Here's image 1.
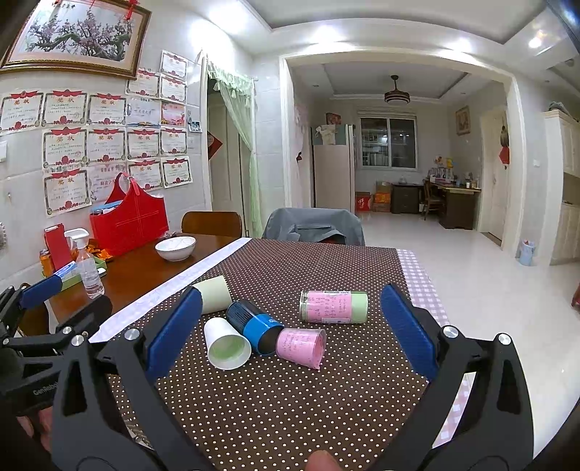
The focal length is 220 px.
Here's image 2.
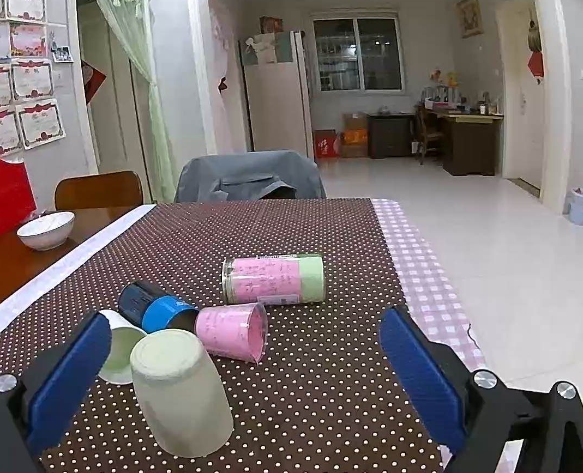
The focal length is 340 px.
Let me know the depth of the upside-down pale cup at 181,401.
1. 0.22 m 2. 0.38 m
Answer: 1
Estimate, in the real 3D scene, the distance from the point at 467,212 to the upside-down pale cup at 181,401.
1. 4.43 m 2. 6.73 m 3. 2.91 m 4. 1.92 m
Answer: 3
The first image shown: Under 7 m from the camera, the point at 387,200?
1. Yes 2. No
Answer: 1
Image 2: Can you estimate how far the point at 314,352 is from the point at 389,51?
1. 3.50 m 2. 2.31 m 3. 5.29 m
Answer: 3
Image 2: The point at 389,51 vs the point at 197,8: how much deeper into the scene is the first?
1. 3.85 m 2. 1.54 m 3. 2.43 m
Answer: 3
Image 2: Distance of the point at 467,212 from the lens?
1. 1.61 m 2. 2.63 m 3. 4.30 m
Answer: 2
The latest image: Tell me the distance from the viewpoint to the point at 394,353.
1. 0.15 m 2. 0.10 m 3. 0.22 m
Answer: 2
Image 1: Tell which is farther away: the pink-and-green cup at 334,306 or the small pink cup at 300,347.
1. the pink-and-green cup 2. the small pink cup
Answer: 1
